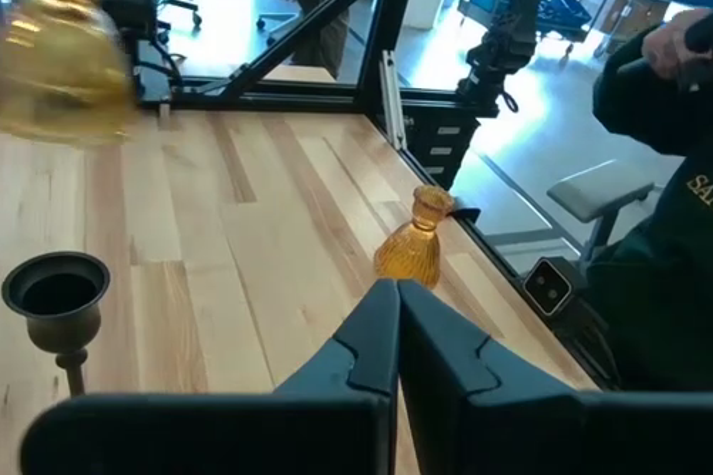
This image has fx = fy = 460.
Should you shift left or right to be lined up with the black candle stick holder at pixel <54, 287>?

Left

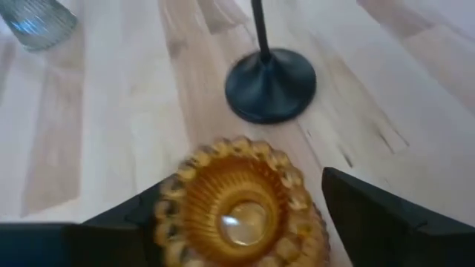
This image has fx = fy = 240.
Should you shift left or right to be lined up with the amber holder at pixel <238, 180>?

Left

